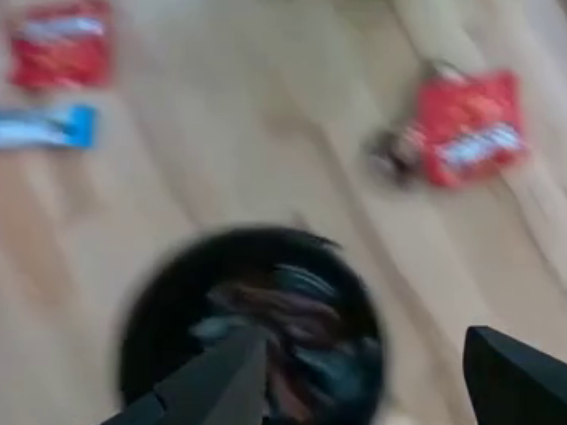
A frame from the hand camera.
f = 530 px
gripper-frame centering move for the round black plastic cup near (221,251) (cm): left 8 / down 4
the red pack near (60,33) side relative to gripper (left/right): left
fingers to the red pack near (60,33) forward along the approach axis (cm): 35
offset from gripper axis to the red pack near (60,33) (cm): left 22 / up 8
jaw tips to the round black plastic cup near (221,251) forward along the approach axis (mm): 195
